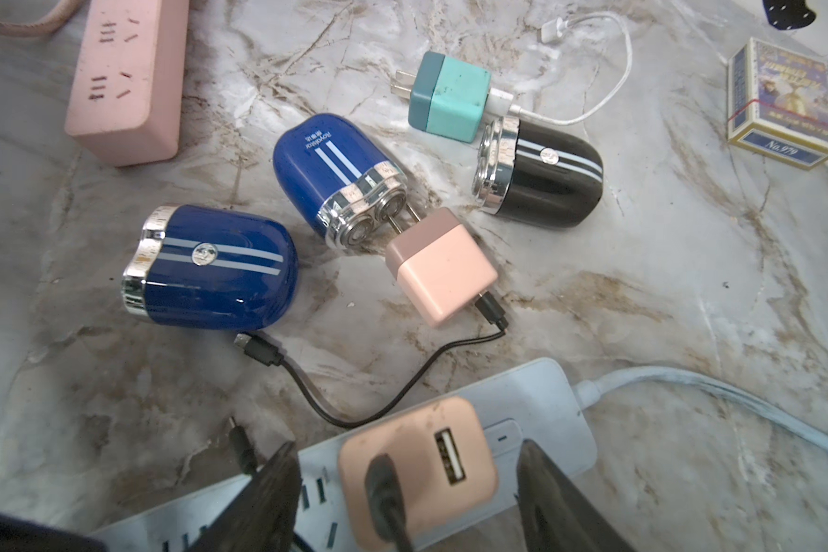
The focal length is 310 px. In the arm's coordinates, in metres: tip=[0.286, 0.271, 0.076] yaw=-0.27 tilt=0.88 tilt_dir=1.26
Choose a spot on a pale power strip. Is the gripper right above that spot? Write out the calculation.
Pale power strip: pixel (541, 404)
Going straight down, the gripper lands at: (411, 457)
Offset right in the image: about 0.057 m
Offset up in the image: about 0.017 m
Image right, in the arm's axes = (cos(yaw), sin(yaw)) = (cos(-0.27), sin(-0.27)) = (0.964, -0.267)
Image up, in the arm's axes = (-sin(yaw), cos(yaw)) = (0.267, 0.964)
Move = offset right * image right + offset up * image up = 0.057 * (0.964, -0.267) + 0.017 * (0.267, 0.964) = (0.059, 0.001) m
Target = tip + move = (0.286, 0.271) + (0.059, 0.001) = (0.345, 0.272) m
Length of the move = sqrt(0.059^2 + 0.001^2) = 0.059 m
Lined up (within 0.02 m)? 0.059 >= 0.02, so no
